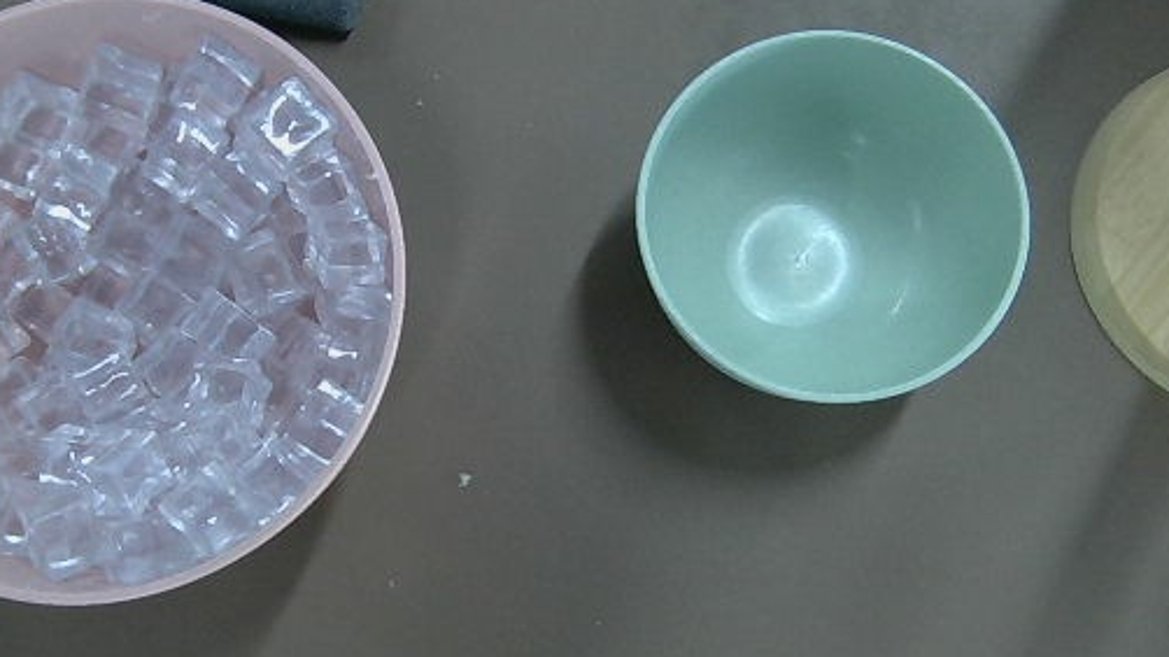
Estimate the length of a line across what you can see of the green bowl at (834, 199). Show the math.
Actual size ≈ 13.3 cm
Edge pixels: (636, 216), (1028, 216)
Size in pixels = 1028 - 636 = 392 px
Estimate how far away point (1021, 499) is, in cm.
40.8
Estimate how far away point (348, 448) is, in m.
0.326
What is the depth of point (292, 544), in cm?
41.7
